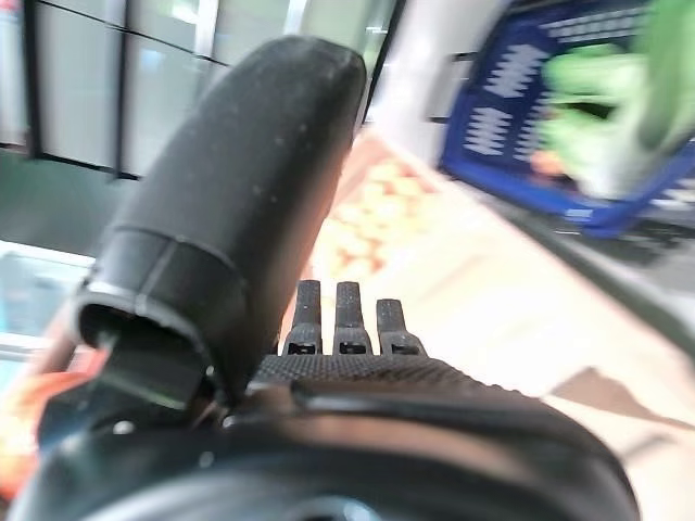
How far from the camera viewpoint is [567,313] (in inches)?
14.18

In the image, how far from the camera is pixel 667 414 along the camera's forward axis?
10.73 inches

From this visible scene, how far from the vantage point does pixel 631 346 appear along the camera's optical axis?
288 millimetres

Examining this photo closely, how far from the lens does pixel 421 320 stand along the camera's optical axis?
1.524 ft

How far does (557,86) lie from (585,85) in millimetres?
75

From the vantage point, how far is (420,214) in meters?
0.53

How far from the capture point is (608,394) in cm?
31.0

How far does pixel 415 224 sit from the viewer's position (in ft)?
1.76

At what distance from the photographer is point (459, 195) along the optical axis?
460 mm

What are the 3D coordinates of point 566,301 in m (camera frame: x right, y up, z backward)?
(0.264, -0.040, -0.352)

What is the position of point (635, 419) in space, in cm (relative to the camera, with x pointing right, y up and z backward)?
(28.1, -13.8, -28.8)
